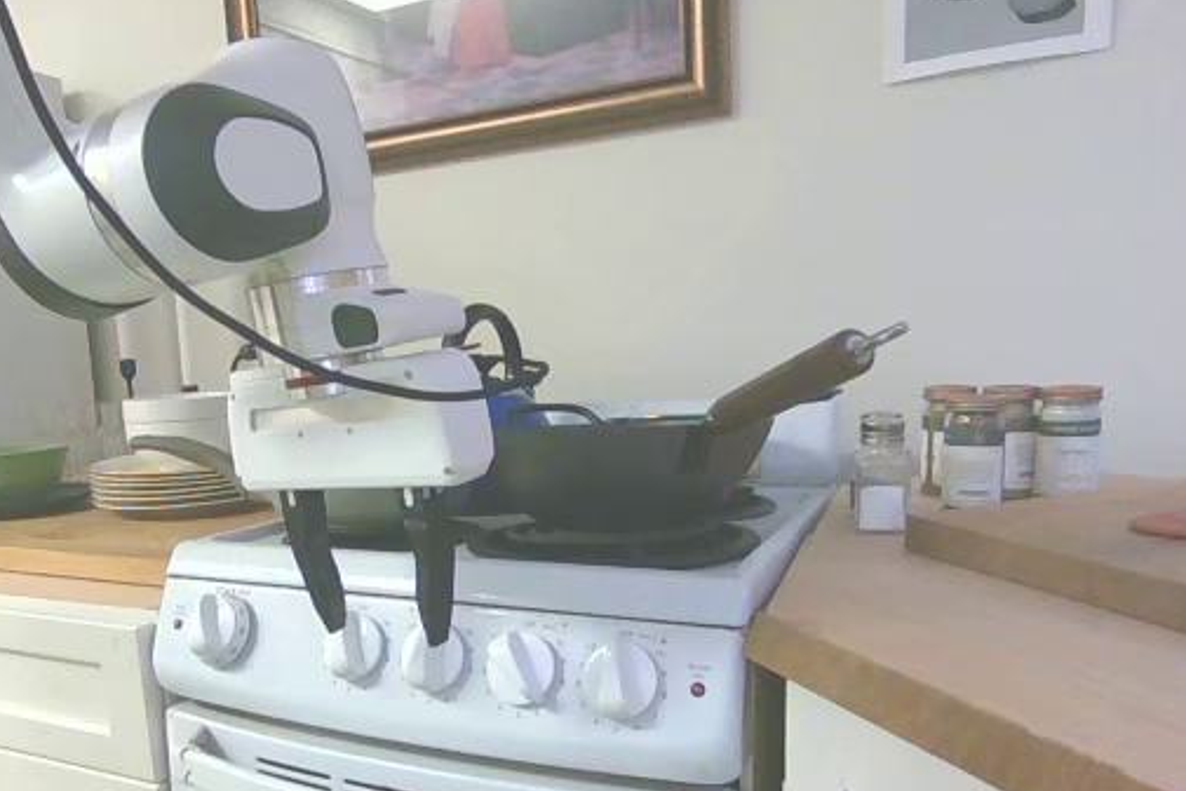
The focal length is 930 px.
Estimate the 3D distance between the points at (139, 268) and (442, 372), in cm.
16.1
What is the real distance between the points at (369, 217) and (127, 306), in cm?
14.6
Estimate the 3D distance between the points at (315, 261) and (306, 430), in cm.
10.7
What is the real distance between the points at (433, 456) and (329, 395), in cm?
8.6
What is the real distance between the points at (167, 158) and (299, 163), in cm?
7.1
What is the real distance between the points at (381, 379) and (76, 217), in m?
0.172
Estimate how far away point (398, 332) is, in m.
0.488
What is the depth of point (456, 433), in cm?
49.9
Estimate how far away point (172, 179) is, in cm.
42.5
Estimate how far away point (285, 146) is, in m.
0.463
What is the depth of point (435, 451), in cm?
50.3
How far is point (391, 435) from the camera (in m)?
0.523
